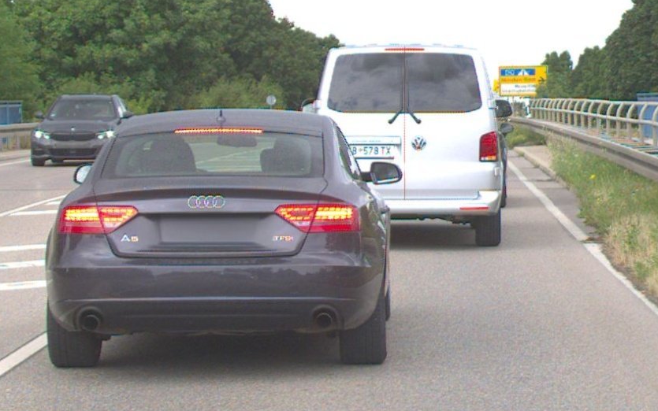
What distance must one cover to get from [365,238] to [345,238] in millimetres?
243

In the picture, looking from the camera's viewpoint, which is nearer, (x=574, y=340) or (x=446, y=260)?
(x=574, y=340)

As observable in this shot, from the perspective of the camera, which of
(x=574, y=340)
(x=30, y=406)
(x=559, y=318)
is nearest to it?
(x=30, y=406)

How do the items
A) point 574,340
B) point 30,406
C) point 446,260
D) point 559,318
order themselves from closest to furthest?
point 30,406 < point 574,340 < point 559,318 < point 446,260

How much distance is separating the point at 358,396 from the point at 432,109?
12.1 metres

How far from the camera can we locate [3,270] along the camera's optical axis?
2316cm

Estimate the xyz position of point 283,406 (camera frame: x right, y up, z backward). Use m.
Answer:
(-0.22, -0.96, -13.04)

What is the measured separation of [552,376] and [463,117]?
11272mm

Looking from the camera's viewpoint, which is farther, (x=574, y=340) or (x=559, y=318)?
(x=559, y=318)

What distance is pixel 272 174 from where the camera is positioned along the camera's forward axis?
13978 mm

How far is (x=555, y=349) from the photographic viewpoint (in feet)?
51.9

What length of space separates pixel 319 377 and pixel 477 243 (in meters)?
12.0

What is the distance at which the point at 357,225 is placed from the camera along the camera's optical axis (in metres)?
13.9

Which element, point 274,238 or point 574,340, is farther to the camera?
point 574,340

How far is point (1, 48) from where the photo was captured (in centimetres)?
7144

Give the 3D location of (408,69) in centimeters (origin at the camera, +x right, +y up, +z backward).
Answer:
(75, 127, -2539)

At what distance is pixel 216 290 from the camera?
13715 mm

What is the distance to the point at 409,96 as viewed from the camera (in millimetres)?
25403

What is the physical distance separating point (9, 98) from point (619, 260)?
49.1 metres

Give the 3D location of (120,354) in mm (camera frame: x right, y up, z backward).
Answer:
(-1145, -814, -14980)

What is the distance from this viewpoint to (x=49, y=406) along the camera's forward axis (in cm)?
1324

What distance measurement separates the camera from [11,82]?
71.4 m

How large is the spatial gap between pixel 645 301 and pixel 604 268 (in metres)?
3.68
